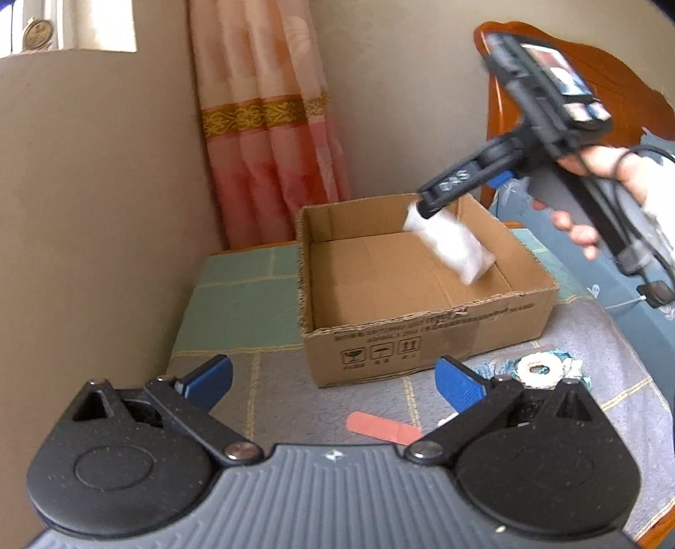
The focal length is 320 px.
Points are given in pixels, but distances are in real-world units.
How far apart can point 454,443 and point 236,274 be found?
41.9 cm

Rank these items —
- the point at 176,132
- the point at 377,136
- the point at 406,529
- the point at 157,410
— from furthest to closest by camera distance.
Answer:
1. the point at 377,136
2. the point at 176,132
3. the point at 157,410
4. the point at 406,529

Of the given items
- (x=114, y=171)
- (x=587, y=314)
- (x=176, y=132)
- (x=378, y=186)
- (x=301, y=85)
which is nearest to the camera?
(x=114, y=171)

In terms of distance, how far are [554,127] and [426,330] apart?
0.604 ft

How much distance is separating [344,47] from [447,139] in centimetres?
51.9

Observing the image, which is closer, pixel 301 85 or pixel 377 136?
pixel 301 85

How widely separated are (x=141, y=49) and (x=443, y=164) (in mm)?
1109

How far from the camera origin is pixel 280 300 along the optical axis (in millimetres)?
389

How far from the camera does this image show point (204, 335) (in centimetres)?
35.2

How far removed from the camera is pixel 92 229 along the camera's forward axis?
234 millimetres

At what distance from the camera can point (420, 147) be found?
1077 mm

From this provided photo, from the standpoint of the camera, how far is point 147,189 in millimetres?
356

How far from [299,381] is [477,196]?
3.877 ft

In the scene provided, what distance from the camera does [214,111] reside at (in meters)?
0.57

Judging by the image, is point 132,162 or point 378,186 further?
point 378,186

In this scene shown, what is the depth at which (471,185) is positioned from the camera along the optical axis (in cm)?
18.5

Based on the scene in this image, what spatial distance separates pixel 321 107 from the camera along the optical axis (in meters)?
0.67

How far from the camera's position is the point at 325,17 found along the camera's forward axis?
29.63 inches

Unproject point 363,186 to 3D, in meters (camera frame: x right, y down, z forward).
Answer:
(0.109, -0.366, 1.140)

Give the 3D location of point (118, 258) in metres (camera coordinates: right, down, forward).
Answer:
(-0.230, -0.028, 0.279)

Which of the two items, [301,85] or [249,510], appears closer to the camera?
[249,510]

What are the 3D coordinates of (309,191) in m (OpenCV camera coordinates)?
(-0.059, -0.221, 0.731)

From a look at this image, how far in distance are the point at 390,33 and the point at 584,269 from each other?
94.9cm
